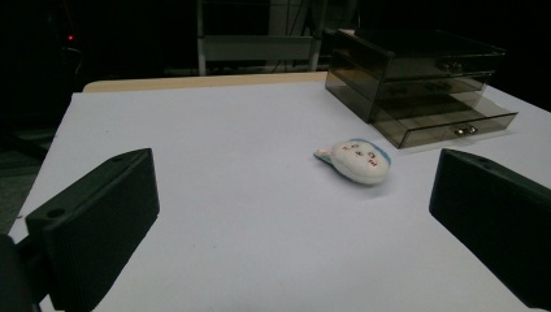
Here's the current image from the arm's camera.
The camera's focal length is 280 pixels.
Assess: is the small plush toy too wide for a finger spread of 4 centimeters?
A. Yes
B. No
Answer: A. Yes
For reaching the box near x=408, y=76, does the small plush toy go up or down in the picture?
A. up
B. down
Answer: A. up
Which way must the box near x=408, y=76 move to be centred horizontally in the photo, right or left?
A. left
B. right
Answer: A. left
